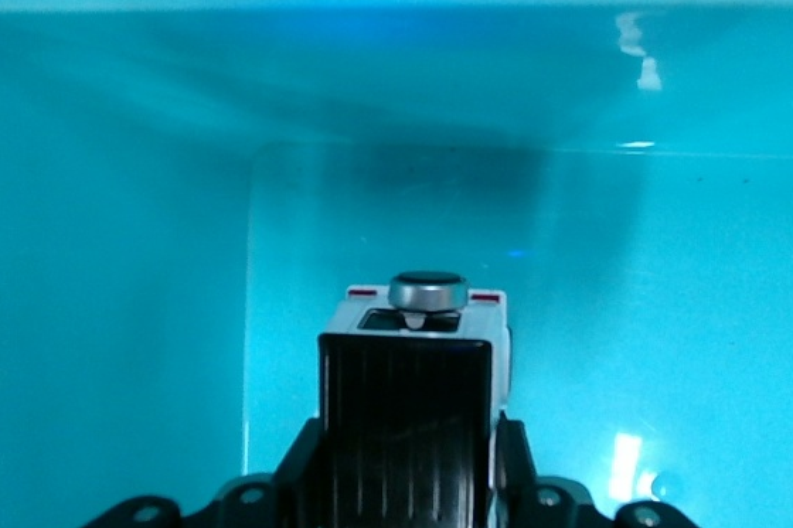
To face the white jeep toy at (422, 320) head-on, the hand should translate 0.003 m to the right and 0.045 m up.
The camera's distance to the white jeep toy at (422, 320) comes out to 0.137 m.
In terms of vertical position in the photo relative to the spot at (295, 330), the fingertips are further down.
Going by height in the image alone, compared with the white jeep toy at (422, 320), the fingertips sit lower.
